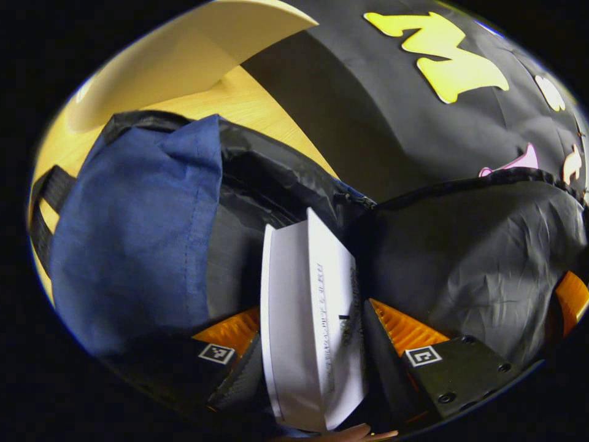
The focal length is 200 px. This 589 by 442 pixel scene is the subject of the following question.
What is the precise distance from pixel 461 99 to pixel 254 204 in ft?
1.676

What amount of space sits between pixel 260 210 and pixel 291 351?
11.6cm

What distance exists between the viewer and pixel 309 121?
385 millimetres

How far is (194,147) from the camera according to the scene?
0.099 m

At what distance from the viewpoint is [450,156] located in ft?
1.089

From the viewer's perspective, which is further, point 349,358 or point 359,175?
point 359,175

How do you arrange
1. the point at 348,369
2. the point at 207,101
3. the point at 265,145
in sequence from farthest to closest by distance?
the point at 207,101
the point at 265,145
the point at 348,369

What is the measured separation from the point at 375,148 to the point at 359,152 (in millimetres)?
40

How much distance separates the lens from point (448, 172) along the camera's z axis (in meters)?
0.355

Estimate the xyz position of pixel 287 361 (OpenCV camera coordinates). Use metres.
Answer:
(-0.008, 0.082, 0.076)

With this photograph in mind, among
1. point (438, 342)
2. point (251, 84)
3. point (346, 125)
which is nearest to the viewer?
point (438, 342)

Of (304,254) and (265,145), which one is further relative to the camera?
(265,145)

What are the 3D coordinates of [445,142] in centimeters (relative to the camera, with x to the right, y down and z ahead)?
(34.1, -21.5, 31.4)

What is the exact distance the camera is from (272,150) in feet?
0.423

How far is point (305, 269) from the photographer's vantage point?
0.095 meters

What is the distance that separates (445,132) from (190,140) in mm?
484

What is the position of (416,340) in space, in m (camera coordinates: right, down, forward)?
(0.059, 0.071, 0.067)

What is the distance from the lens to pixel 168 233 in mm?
88

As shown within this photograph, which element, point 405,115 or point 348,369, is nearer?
point 348,369

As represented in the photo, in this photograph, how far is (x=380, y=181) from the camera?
0.434 m

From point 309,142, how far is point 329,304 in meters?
0.412

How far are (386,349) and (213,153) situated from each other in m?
0.159

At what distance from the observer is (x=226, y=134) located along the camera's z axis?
0.117m
